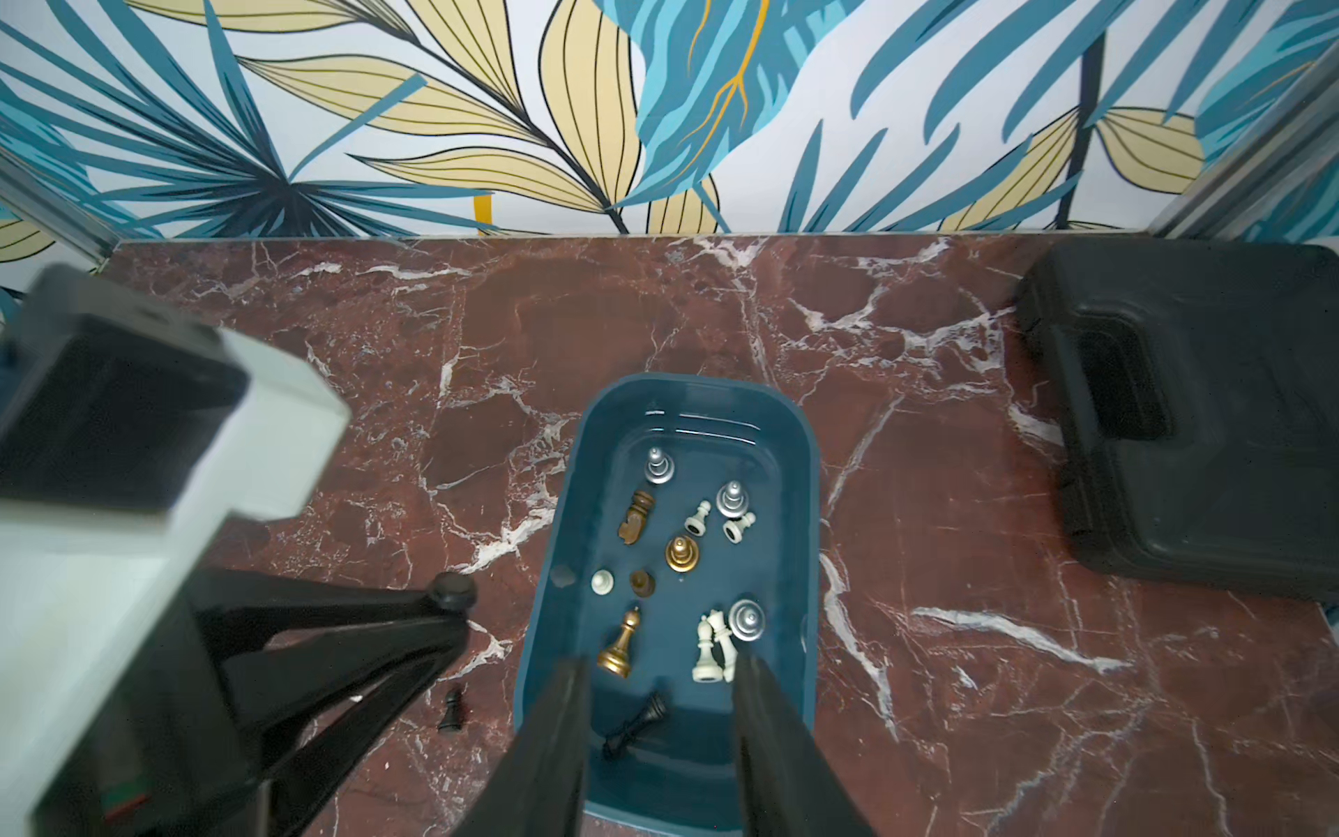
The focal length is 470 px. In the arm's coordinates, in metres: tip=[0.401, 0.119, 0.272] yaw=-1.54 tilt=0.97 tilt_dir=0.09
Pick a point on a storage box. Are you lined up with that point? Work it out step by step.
Storage box: pixel (544, 615)
Spot straight below the gripper: (689, 689)
Gap right in the picture ≈ -0.087 m
Gap up in the picture ≈ 0.036 m
Picture right, in the arm's axes = (cos(yaw), sin(yaw)) = (cos(-1.54), sin(-1.54)) = (0.031, -1.000)
Picture up, in the arm's axes = (-sin(yaw), cos(yaw)) = (1.000, 0.031)
Move = gap right * picture right + gap up * picture up = -0.087 * (0.031, -1.000) + 0.036 * (1.000, 0.031) = (0.033, 0.088) m
Goal = tip + move = (0.401, 0.119) + (0.033, 0.088) = (0.434, 0.207) m
Length of the move = sqrt(0.033^2 + 0.088^2) = 0.094 m
Lined up (within 0.02 m)? 0.094 >= 0.02, so no
